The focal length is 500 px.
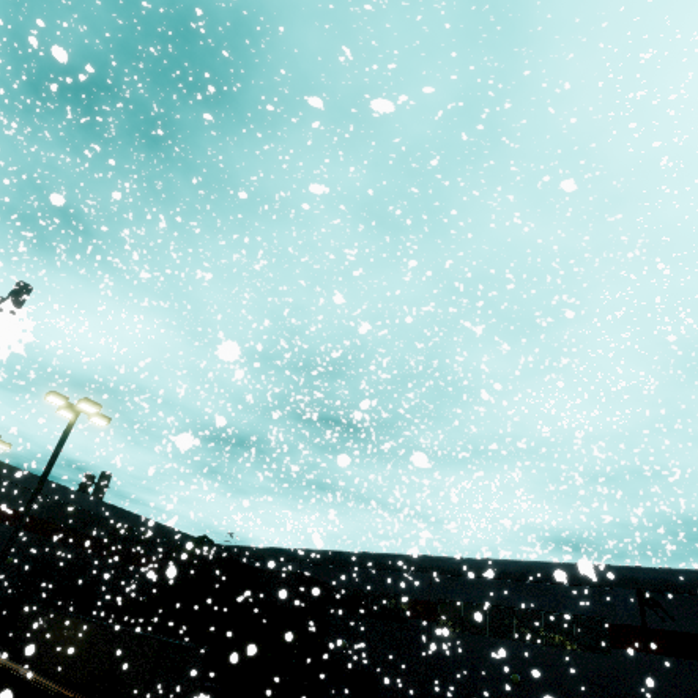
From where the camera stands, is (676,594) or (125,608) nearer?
(676,594)

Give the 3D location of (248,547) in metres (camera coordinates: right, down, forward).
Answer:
(-8.76, 16.13, 43.69)

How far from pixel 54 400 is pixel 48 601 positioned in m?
25.7

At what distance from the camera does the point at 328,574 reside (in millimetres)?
37757

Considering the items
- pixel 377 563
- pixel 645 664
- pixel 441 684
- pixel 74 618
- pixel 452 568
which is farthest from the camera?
pixel 377 563

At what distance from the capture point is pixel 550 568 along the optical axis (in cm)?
2910

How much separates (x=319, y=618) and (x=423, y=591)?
6955 mm

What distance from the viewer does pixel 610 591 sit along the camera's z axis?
89.3ft

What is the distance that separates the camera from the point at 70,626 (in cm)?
2684

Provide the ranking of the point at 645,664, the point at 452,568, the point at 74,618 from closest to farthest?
the point at 645,664 → the point at 74,618 → the point at 452,568

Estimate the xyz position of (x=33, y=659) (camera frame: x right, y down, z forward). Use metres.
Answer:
(-16.86, 16.16, 27.43)

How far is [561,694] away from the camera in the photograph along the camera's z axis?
26609mm

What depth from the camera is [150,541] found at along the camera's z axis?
42066mm

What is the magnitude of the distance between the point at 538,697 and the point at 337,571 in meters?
14.3

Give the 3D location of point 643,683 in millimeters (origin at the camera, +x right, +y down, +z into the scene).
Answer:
(12401, 14044, 24848)

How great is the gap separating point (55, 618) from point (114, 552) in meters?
11.8

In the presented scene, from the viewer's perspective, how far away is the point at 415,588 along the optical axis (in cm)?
3314

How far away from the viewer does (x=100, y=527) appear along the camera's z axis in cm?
3884

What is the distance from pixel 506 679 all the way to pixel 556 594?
4845 mm

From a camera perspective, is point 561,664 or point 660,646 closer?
point 660,646

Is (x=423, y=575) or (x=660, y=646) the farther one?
(x=423, y=575)

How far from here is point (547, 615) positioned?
28526 mm

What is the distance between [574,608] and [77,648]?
80.3ft
